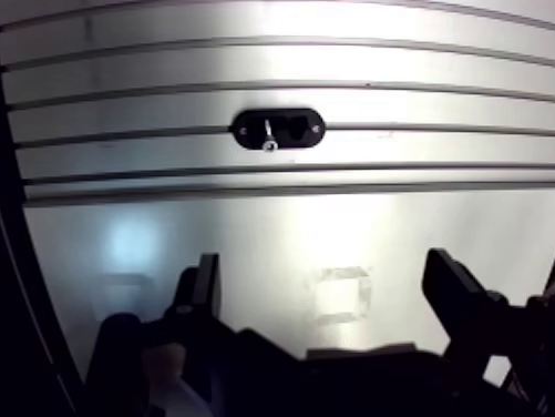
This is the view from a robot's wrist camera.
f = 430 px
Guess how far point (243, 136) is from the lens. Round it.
Roughly 47 cm

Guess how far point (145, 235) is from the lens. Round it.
Roughly 51 cm

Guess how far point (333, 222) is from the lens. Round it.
Roughly 53 cm

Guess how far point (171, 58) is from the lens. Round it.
Roughly 43 cm

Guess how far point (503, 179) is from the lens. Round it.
Roughly 54 cm

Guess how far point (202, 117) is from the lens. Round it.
Roughly 47 cm

